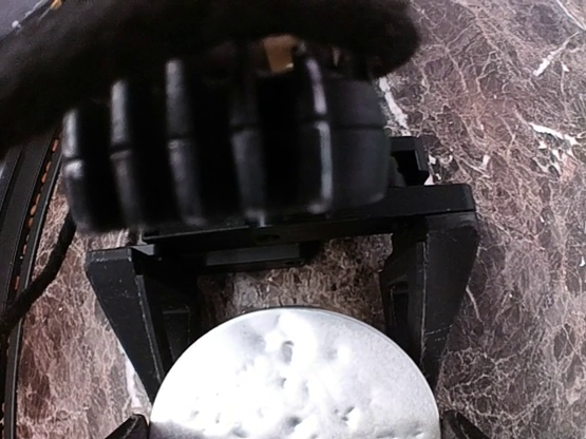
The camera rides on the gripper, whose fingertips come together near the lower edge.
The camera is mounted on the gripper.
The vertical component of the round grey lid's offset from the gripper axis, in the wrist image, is 1.4 centimeters up.
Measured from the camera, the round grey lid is 8.8 centimeters away.
